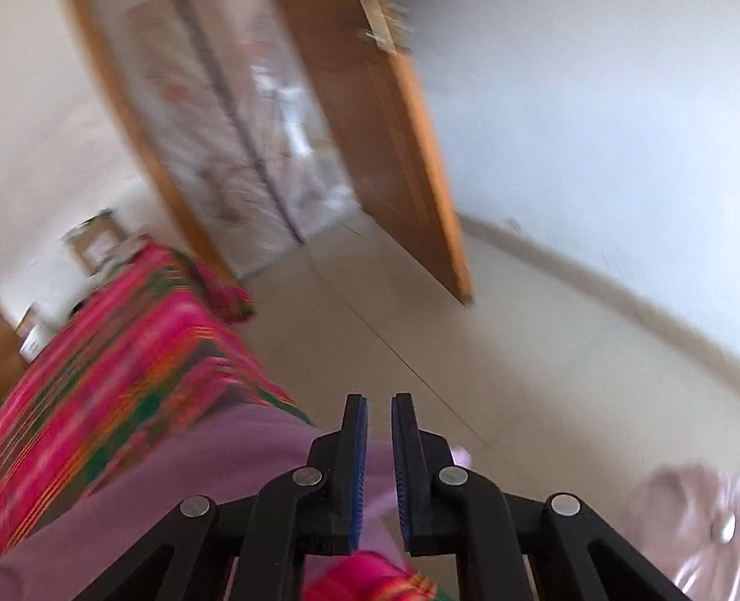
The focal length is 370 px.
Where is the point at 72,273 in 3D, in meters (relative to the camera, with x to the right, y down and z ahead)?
(-1.254, -0.123, 1.147)

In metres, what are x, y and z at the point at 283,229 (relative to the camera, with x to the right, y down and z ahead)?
(-0.456, -0.377, 1.868)

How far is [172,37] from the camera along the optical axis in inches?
45.10

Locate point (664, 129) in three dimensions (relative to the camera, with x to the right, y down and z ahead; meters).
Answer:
(0.679, -0.405, 0.564)

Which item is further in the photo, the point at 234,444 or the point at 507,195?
the point at 507,195

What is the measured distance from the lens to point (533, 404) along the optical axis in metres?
0.862

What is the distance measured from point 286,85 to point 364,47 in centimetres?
90.7

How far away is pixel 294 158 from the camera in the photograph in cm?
173.6

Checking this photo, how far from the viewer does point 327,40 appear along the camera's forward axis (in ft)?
3.266

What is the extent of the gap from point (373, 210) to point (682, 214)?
135.5 cm

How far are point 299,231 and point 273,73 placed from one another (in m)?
0.859

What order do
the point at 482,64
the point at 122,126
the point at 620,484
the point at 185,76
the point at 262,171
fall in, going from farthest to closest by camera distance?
the point at 262,171, the point at 185,76, the point at 122,126, the point at 482,64, the point at 620,484

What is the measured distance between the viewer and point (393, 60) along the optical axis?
2.370 ft

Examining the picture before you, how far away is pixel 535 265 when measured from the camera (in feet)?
3.964

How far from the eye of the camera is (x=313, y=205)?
6.225 ft

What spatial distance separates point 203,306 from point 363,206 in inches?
62.65

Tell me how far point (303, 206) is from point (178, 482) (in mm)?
1819

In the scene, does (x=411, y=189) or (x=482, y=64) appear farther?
(x=411, y=189)

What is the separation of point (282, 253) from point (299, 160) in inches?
20.02

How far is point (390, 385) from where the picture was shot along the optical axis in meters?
1.089

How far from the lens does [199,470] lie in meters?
0.177

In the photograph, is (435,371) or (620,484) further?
(435,371)

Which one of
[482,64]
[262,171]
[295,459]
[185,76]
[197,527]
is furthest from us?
[262,171]
